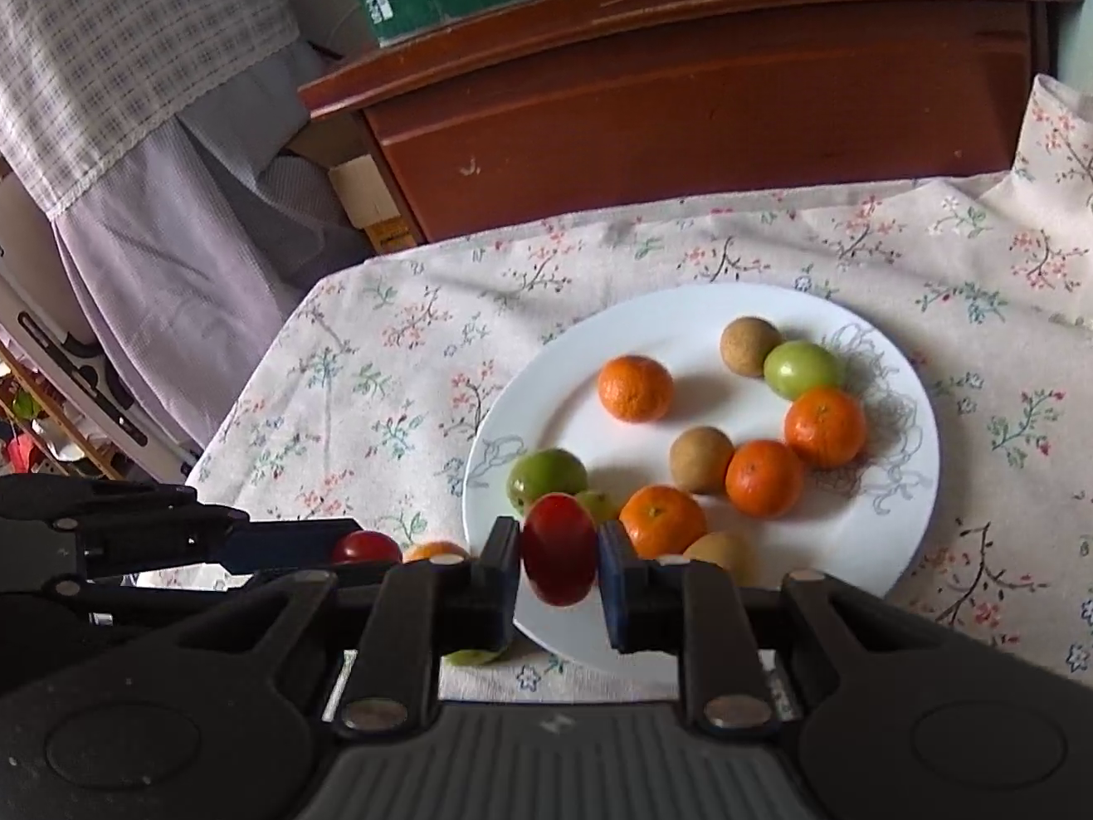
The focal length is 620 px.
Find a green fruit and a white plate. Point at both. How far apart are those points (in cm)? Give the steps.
Green fruit: at (547, 471), depth ≈ 24.8 cm
White plate: at (856, 524), depth ≈ 20.8 cm
Offset across the image ≈ 11.7 cm
Depth offset = 24.8 − 20.8 = 4.0 cm
Distance = √(offset across the image² + depth offset²) = √(11.7² + 4.0²) = 12.4 cm
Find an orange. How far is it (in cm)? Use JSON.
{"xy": [823, 422], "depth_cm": 21.9}
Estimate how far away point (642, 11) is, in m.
0.281
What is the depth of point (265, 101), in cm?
55.0
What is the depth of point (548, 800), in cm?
4.5
